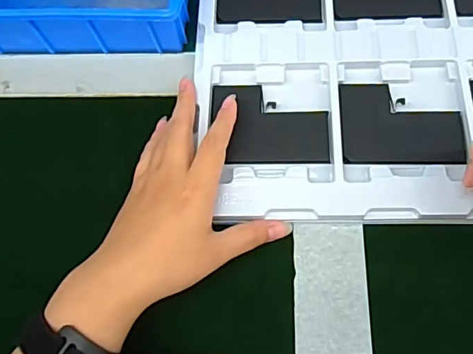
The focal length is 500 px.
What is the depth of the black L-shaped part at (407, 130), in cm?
38.1
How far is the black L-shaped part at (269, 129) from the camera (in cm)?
38.8
